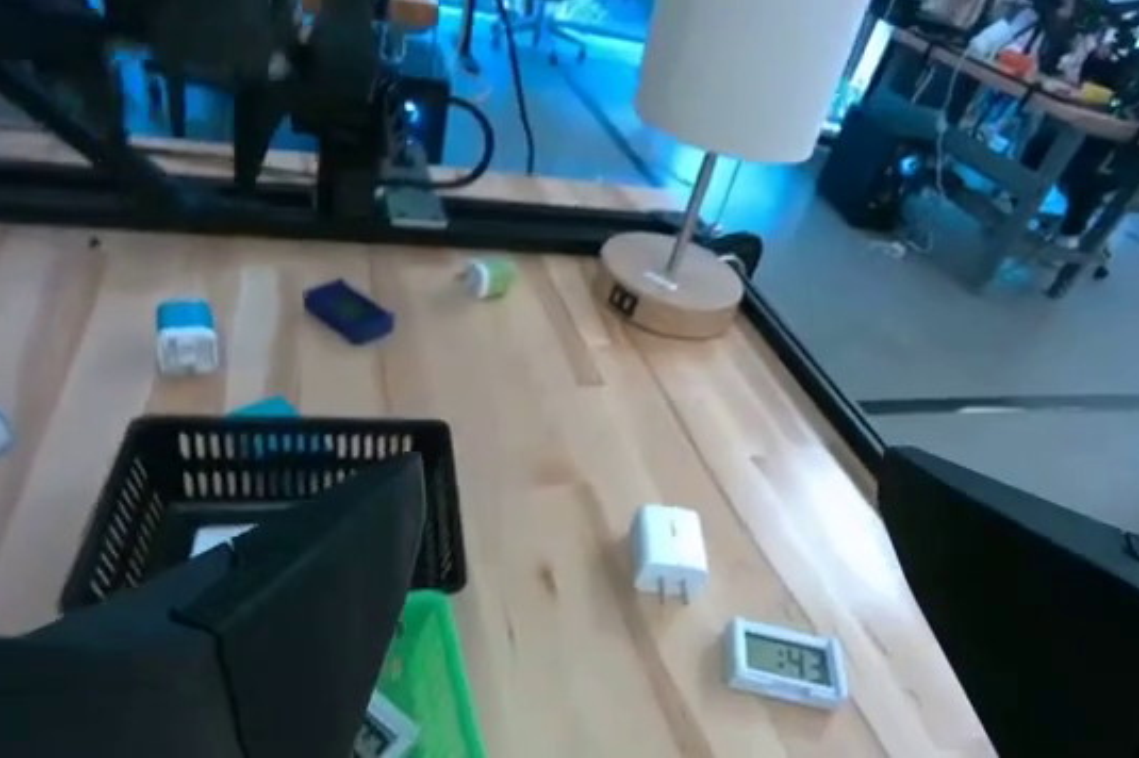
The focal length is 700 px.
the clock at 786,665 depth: 0.37 m
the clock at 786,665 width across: 0.04 m
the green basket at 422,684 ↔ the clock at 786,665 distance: 0.19 m
